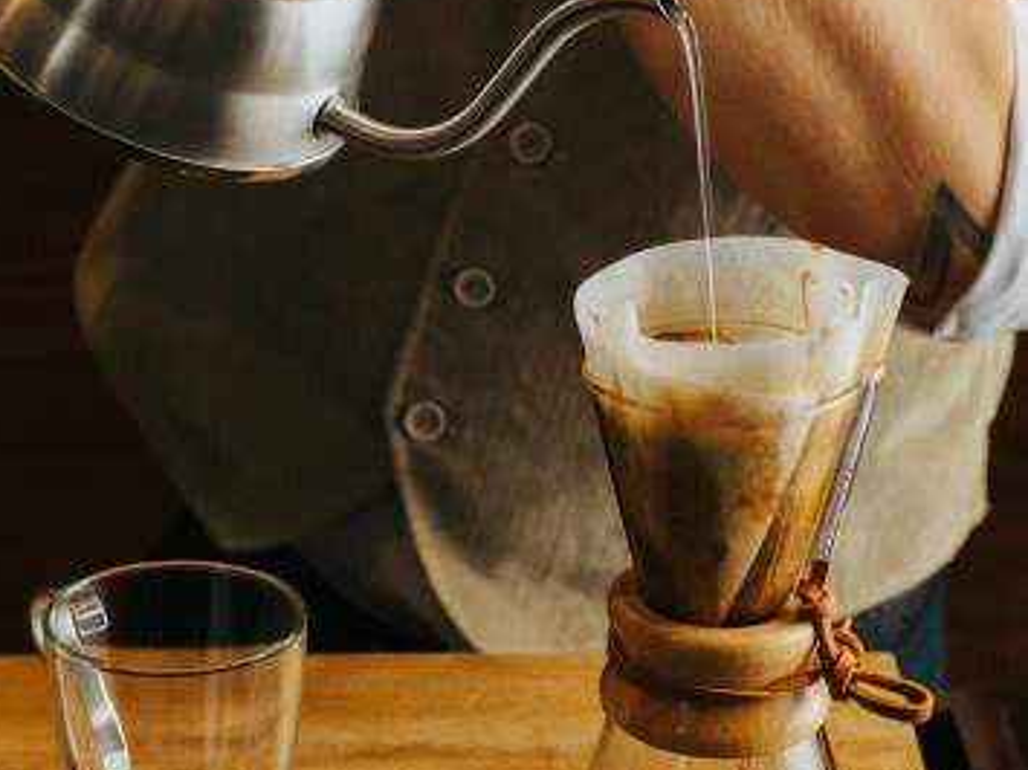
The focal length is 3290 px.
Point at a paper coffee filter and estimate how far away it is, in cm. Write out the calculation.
Position in the image: (728, 409)
Edges: (690, 620), (760, 238)
Apparent size = √((760 - 690)² + (620 - 238)²) = 388 px
Actual size ≈ 11.3 cm
Distance = focal length · actual size / apparent size = 3290 · 11.3 / 388 = 95.8 cm
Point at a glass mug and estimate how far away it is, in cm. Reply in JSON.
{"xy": [178, 754], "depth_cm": 100.0}
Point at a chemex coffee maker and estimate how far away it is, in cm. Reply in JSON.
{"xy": [725, 655], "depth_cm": 97.3}
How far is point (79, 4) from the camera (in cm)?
96.6
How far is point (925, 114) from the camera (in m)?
1.218
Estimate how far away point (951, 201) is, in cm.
123.3
